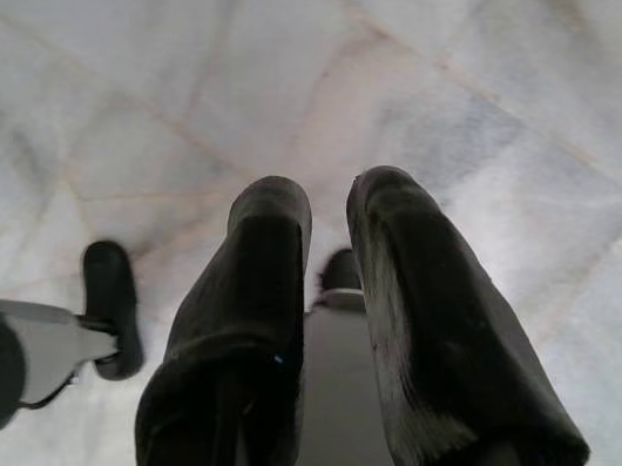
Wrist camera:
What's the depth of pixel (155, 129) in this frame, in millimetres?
Approximately 655 millimetres.
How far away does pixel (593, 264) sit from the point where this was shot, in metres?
Approximately 0.640 metres.
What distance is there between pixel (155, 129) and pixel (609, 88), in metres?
Approximately 0.611 metres.
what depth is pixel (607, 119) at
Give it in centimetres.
Approximately 62.1 centimetres.
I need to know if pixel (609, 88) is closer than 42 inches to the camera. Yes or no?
Yes.
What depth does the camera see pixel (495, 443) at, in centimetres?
Approximately 9.2 centimetres.
